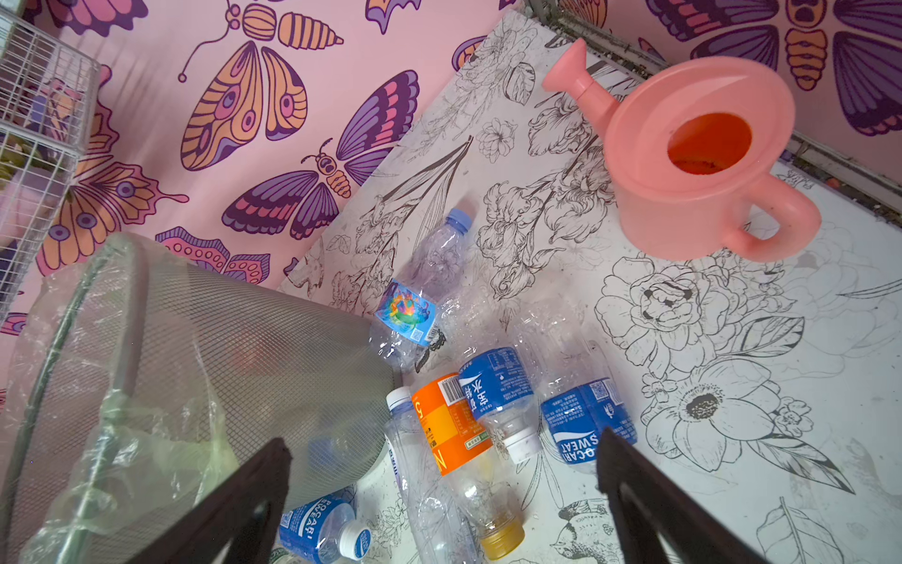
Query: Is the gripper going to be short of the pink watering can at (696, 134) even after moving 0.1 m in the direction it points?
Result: yes
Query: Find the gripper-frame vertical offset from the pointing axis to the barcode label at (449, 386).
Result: 0.153 m down
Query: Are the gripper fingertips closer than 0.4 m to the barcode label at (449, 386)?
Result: yes
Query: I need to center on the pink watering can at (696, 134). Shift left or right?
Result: right
